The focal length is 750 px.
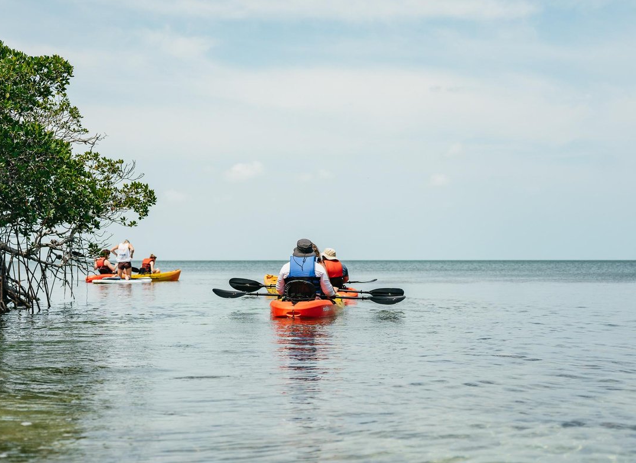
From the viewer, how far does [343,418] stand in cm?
650

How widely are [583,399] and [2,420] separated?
17.8 feet

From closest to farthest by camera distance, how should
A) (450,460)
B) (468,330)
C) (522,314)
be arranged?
(450,460) → (468,330) → (522,314)

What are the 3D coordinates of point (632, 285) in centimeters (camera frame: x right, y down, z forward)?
(1741, 296, 4185)

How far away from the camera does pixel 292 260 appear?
14949 millimetres

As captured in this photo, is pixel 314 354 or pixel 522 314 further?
pixel 522 314

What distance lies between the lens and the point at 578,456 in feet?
17.3

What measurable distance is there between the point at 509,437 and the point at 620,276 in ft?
190

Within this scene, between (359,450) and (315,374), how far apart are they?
3.72 meters

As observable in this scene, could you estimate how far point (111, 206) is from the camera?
19507 mm

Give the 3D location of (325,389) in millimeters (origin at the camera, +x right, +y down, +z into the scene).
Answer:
(79, 1683, 8028)

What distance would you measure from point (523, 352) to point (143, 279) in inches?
1200

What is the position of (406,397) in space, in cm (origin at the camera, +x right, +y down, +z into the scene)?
(89, 167, 756)

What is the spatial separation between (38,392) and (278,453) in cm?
354

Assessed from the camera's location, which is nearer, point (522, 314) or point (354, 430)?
point (354, 430)

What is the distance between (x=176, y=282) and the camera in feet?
146

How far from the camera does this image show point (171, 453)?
5.28m

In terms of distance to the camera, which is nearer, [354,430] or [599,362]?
[354,430]

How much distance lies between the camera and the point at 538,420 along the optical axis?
6.50 metres

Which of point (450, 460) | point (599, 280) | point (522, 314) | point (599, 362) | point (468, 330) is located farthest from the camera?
point (599, 280)

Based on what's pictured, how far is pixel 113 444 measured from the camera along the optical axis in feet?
18.1

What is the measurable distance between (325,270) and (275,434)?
32.9 ft

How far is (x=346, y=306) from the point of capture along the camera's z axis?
20476 millimetres
